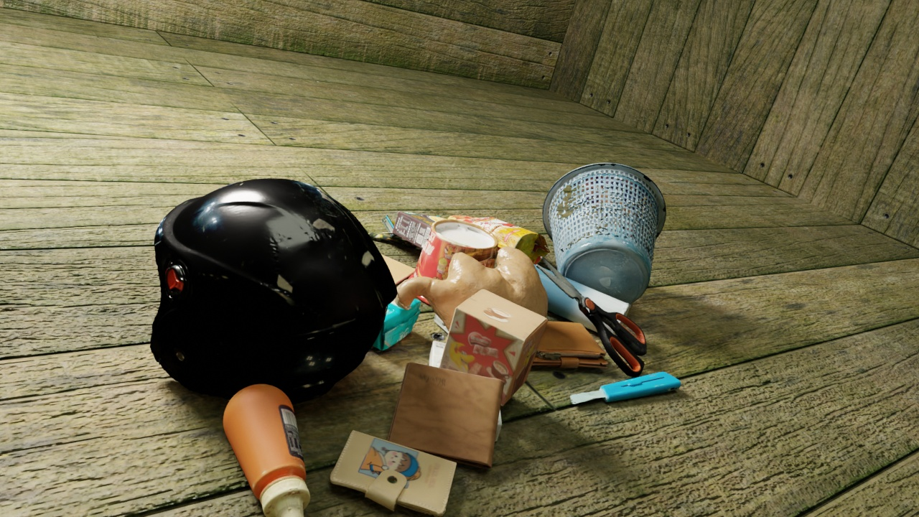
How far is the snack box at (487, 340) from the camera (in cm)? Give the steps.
Edges: (542, 315), (501, 404)
Physical size across the view ≈ 11.8 cm
Size in pixels = sqrt((542 - 501)^2 + (404 - 315)^2) = 98 px
Focal length ≈ 660 px
Depth = focal length * physical size / size in pixels = 660 * 11.8 / 98 = 79.5 cm
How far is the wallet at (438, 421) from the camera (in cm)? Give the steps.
Edges: (397, 405), (497, 425)
Physical size across the view ≈ 11.3 cm
Size in pixels = sqrt((497 - 397)^2 + (425 - 405)^2) = 102 px
Depth = focal length * physical size / size in pixels = 660 * 11.3 / 102 = 73.1 cm
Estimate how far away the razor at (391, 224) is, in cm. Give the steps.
Edges: (381, 218), (440, 218)
Physical size across the view ≈ 11.1 cm
Size in pixels = 440 - 381 = 59 px
Depth = focal length * physical size / size in pixels = 660 * 11.1 / 59 = 124.2 cm
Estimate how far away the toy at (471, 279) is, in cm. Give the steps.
Edges: (395, 299), (541, 283)
Physical size across the view ≈ 20.2 cm
Size in pixels = sqrt((541 - 395)^2 + (299 - 283)^2) = 147 px
Depth = focal length * physical size / size in pixels = 660 * 20.2 / 147 = 90.7 cm
